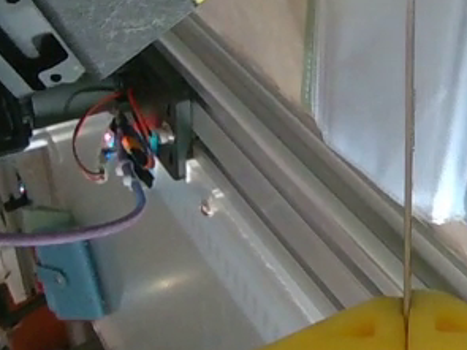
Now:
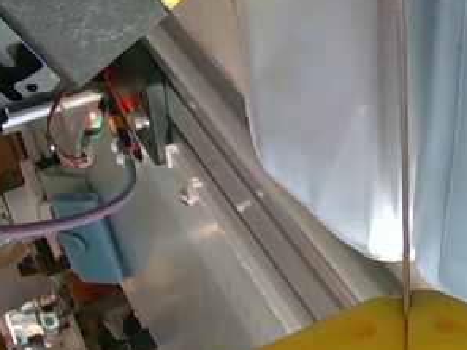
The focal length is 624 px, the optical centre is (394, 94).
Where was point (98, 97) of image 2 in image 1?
[112, 118]
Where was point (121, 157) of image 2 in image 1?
[128, 180]
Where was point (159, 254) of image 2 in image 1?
[155, 279]
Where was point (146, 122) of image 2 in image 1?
[170, 137]
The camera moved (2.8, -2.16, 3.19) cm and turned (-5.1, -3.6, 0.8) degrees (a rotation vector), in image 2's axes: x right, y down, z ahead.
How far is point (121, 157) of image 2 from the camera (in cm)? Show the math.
In image 1: (128, 180)
Lens distortion: small
With the camera's turn undone = (128, 180) rotated by (5.1, 3.6, -0.8) degrees = (176, 126)
Shift in x = 176 - 121 = 55 px
Pixels from centre = 176 - 394 = -218 px
Depth = (focal length * move right - pixels from centre * move ahead) / shift = (624 * 2.8 - (-218) * 3.19) / 55 = (1747.2 - (-695.42)) / 55 = 2442.62 / 55 = 44.4 cm
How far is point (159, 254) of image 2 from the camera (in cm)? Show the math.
In image 1: (155, 279)
Lens distortion: small
With the camera's turn undone = (155, 279) rotated by (5.1, 3.6, -0.8) degrees = (206, 220)
Shift in x = 206 - 159 = 47 px
Pixels from centre = 206 - 394 = -188 px
Depth = (focal length * move right - pixels from centre * move ahead) / shift = (624 * 2.8 - (-188) * 3.19) / 47 = (1747.2 - (-599.72)) / 47 = 2346.92 / 47 = 49.9 cm
